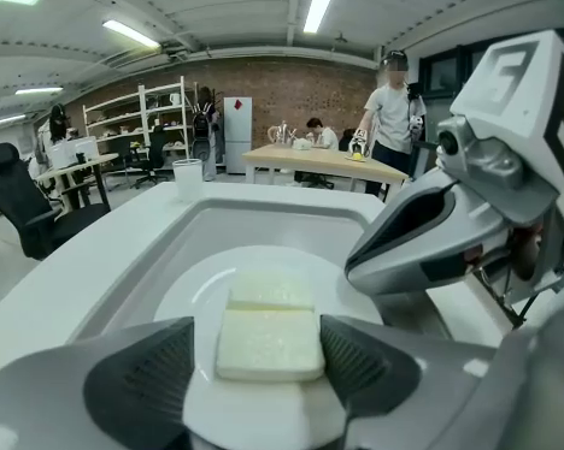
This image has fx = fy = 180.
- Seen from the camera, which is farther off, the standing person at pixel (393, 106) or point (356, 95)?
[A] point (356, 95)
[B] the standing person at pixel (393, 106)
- [A] point (356, 95)
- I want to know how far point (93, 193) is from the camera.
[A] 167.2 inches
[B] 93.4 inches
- [B] 93.4 inches
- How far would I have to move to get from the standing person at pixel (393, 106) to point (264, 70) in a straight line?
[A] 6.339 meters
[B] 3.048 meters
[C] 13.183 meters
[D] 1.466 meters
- [B] 3.048 meters
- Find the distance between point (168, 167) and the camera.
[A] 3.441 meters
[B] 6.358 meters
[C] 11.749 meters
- [A] 3.441 meters
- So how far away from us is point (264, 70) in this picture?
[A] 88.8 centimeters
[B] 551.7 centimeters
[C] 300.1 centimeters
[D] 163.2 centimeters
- [C] 300.1 centimeters
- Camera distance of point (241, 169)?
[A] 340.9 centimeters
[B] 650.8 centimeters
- [A] 340.9 centimeters
